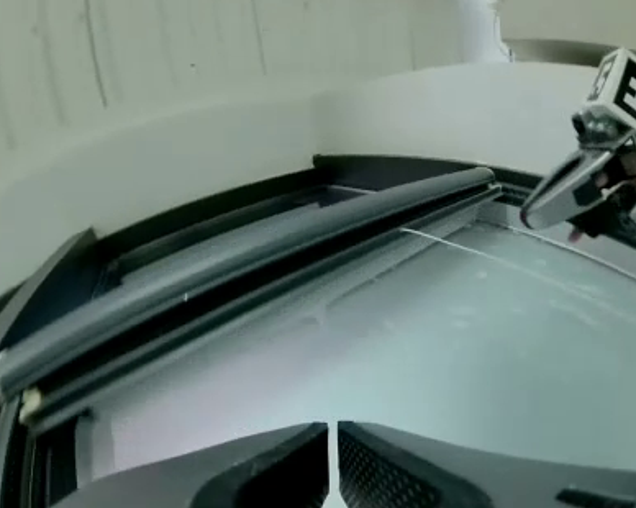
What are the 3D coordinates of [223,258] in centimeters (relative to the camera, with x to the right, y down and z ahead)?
(-8.2, 0.2, 21.2)

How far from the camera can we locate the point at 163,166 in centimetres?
79.5

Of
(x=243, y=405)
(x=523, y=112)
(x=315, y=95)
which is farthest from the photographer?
(x=315, y=95)

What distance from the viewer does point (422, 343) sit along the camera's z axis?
0.765 ft

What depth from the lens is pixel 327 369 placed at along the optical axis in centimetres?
21.9

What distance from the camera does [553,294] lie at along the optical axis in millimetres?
272

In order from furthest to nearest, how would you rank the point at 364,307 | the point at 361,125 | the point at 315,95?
the point at 315,95 → the point at 361,125 → the point at 364,307

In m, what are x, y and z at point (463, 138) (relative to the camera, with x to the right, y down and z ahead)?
(0.370, -0.318, 0.586)

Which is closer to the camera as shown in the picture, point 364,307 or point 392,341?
point 392,341

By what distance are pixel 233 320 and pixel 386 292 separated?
0.675 feet

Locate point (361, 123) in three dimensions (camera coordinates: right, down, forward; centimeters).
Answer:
(14.9, -47.3, 86.6)

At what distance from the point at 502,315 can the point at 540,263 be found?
200 millimetres

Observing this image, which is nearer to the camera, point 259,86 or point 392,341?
point 392,341

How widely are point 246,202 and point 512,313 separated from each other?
916 millimetres

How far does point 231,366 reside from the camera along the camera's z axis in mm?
234

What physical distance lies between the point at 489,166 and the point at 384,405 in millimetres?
619

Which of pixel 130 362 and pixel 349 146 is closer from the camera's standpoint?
pixel 130 362

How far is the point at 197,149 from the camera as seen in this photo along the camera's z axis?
85.1 centimetres

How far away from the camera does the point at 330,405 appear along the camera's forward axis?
7.19 inches

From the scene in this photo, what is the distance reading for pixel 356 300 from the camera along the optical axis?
1.024ft

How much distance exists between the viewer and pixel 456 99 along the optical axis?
560mm

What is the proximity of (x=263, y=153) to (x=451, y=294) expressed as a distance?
91.9cm

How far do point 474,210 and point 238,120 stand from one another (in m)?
0.861
